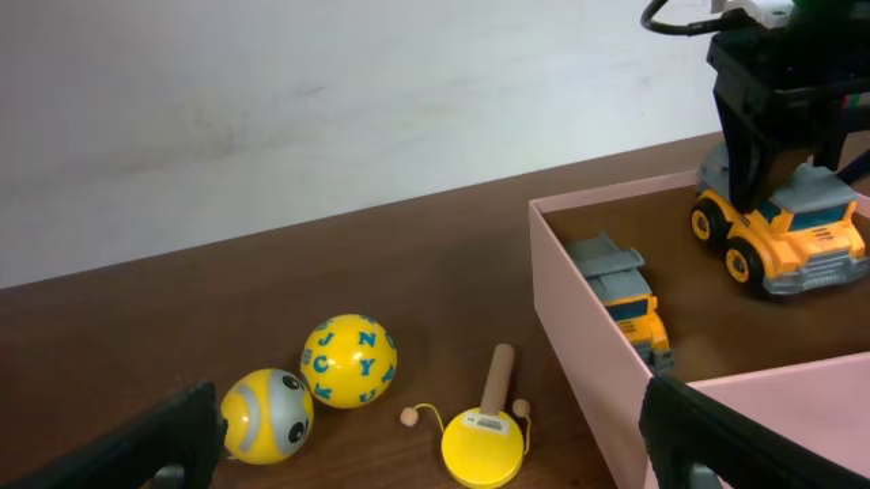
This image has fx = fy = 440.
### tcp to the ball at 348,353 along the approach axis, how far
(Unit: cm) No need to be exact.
15 centimetres

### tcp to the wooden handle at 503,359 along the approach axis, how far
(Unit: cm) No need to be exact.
17 centimetres

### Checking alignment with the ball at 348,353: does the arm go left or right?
Left

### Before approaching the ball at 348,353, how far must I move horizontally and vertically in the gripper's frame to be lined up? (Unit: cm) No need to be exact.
6 centimetres left, 11 centimetres down

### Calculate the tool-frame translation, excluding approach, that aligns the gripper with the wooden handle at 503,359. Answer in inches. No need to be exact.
2 inches right, 5 inches down

